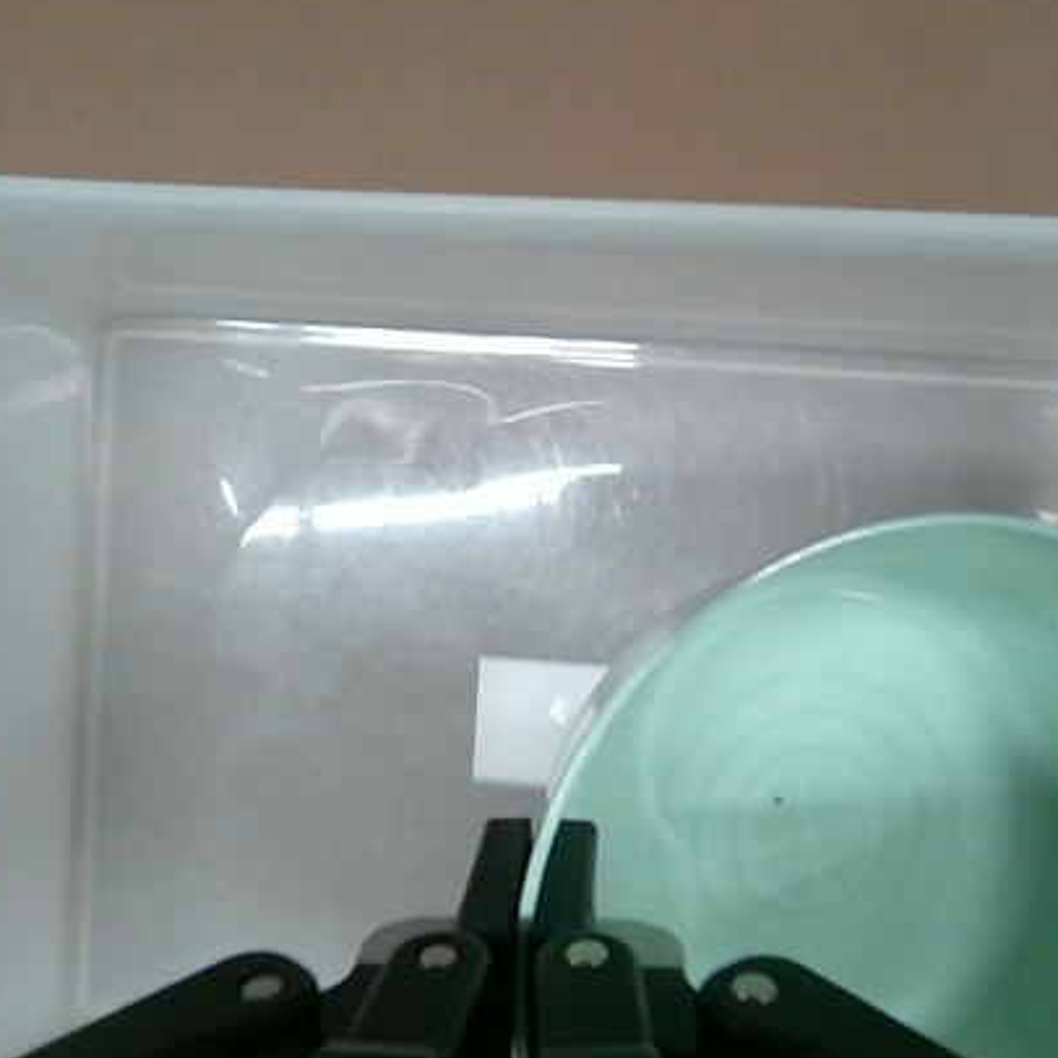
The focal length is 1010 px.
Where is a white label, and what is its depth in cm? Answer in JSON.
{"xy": [519, 717], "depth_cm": 29.4}
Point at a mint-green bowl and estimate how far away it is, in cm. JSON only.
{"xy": [944, 814], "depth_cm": 18.6}
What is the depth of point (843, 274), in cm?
20.6
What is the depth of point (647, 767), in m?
0.183
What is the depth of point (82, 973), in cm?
30.8
